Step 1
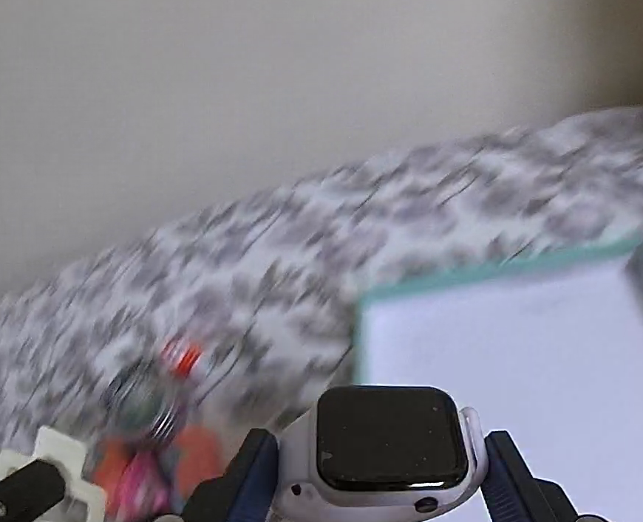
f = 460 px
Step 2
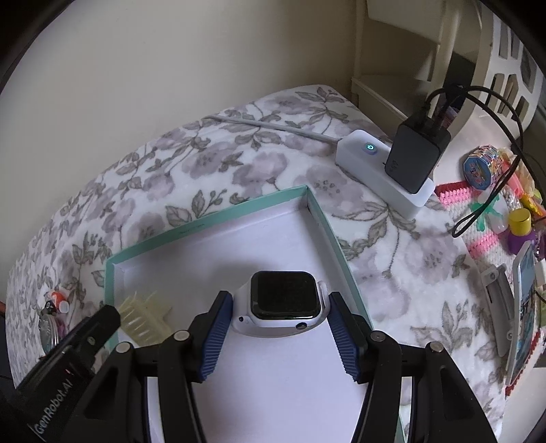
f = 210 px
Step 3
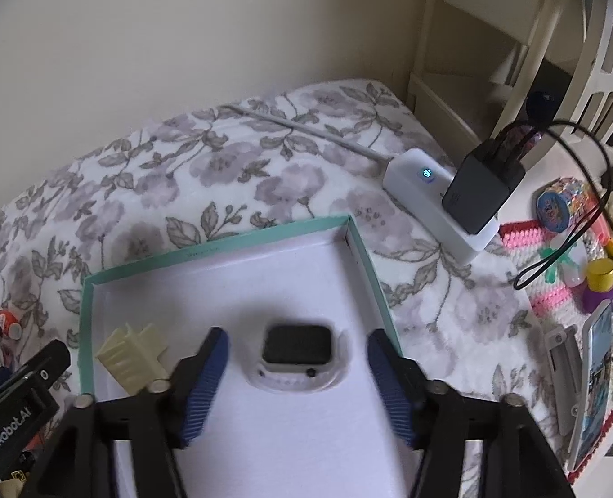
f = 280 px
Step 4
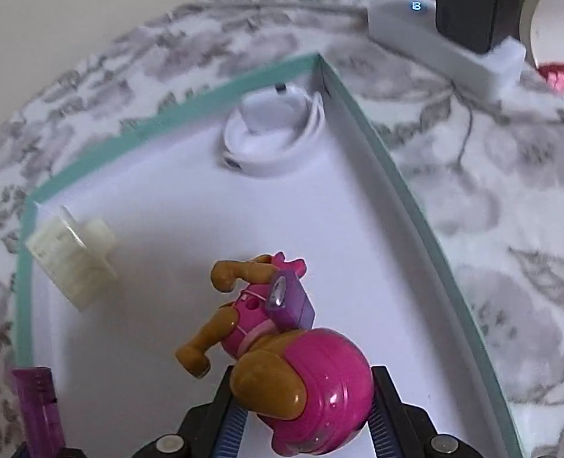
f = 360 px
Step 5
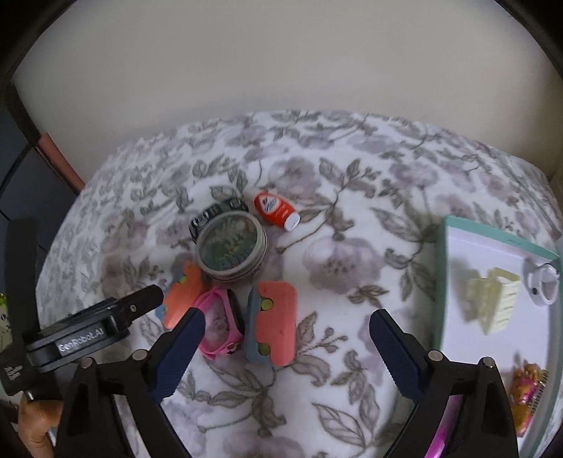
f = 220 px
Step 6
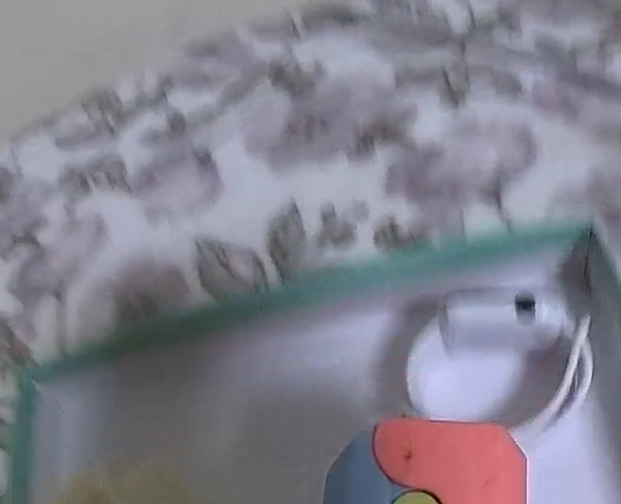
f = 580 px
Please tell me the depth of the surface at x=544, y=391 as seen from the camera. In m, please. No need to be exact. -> 0.18 m
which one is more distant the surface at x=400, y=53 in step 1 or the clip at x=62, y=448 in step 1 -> the surface at x=400, y=53 in step 1
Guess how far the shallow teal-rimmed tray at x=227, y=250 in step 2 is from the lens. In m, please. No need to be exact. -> 0.19 m
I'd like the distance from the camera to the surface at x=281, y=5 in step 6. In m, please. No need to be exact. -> 0.38 m
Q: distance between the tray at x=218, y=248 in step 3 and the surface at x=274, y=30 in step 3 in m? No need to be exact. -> 0.30 m
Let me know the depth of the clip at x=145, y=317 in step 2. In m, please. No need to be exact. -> 0.13 m
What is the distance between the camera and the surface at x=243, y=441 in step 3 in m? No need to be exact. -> 0.15 m
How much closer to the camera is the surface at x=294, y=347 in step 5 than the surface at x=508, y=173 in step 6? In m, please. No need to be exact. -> 0.07 m
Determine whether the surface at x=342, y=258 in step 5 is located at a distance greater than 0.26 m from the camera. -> nope
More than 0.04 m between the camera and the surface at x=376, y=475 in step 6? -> yep
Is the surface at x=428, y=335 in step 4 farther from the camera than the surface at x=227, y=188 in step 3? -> nope
